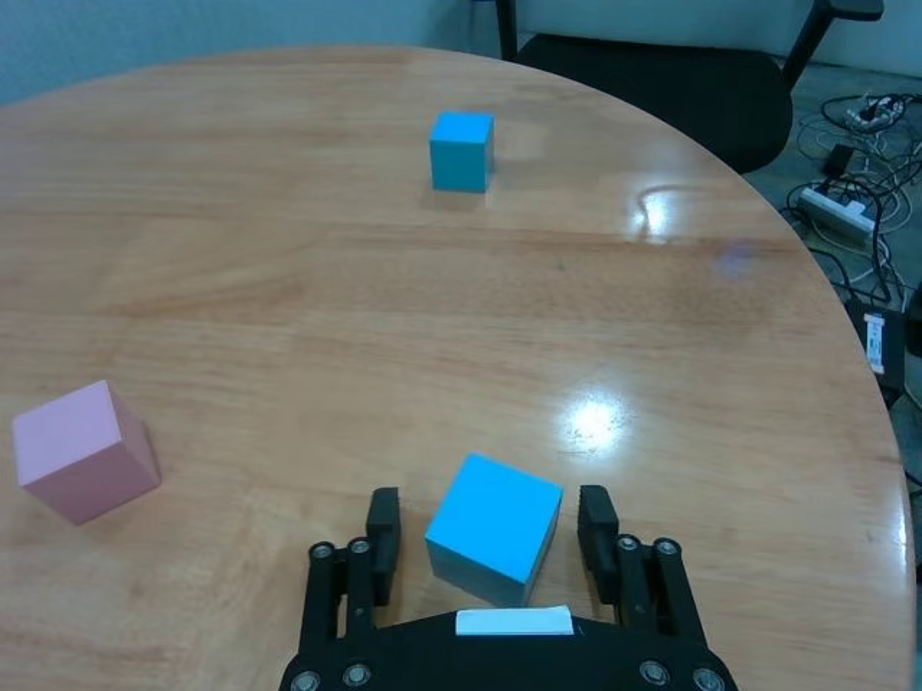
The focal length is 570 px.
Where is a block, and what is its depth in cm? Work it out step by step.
Position in the image: (493, 526)
Edges: (438, 510), (544, 551)
Span in the image = sqrt((544 - 438)^2 + (551 - 510)^2) = 114 px
Actual span ≈ 3.0 cm
Distance = focal length * actual span / span in the image = 570 * 3.0 / 114 = 15.0 cm
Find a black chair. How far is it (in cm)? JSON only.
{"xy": [677, 74], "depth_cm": 106.9}
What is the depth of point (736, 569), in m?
0.17
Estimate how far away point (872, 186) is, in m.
1.51
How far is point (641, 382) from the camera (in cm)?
21.9
